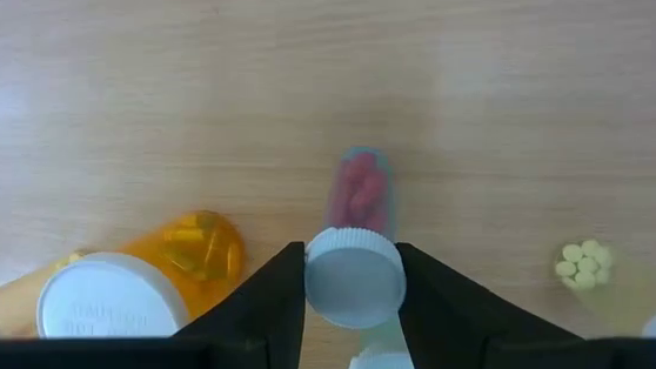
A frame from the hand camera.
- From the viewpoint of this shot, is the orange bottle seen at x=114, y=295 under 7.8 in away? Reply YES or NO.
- YES
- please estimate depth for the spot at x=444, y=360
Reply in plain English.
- Measured from the camera, the spot at x=444, y=360 is 2.9 in away.
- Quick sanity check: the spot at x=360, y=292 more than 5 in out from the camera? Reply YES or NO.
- NO
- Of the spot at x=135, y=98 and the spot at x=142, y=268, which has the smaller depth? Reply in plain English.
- Comparing the spot at x=135, y=98 with the spot at x=142, y=268, the nearer to the camera is the spot at x=142, y=268.
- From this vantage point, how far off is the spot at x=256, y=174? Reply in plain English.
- By my estimate, the spot at x=256, y=174 is 6.3 in from the camera.
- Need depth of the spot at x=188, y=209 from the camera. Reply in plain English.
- From where the picture was taken, the spot at x=188, y=209 is about 6.5 in away.
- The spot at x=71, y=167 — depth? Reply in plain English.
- The image puts the spot at x=71, y=167 at a depth of 6.7 in.
